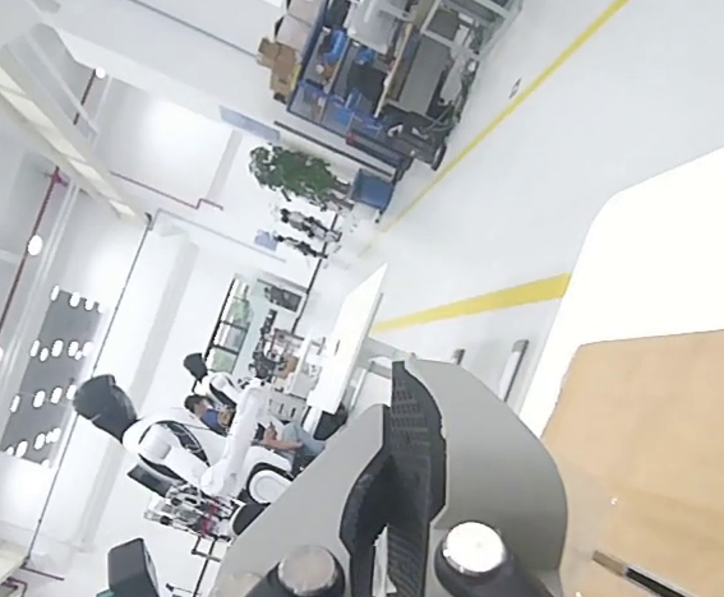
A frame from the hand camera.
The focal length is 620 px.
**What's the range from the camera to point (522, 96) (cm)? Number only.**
374.1

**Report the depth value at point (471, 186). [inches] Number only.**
158.7

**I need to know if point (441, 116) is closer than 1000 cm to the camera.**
Yes.

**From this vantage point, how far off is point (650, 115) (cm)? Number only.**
211.2

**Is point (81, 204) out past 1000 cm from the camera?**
No.

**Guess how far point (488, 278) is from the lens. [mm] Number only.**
3046

